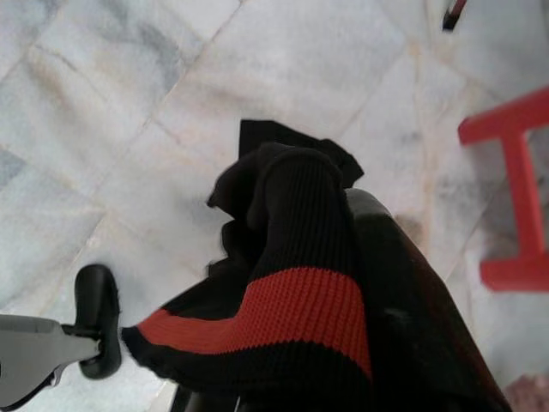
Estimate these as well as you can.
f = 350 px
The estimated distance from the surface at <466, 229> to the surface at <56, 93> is 82.5 centimetres.
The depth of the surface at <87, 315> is 55.3 centimetres.
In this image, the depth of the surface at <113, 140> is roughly 63.6 centimetres.
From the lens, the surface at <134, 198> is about 63.1 centimetres away.
